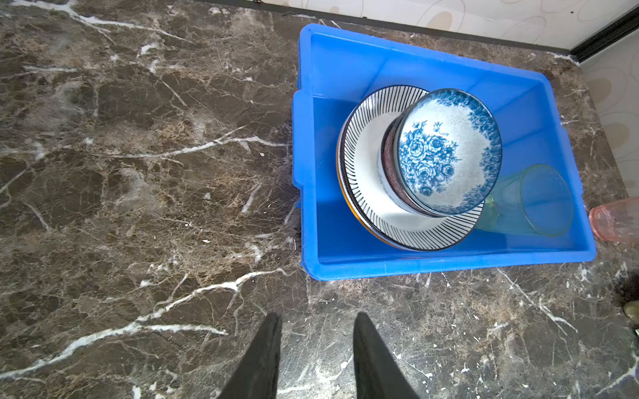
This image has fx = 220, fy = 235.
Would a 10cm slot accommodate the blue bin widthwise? No
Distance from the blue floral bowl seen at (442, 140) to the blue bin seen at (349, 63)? ~14.2cm
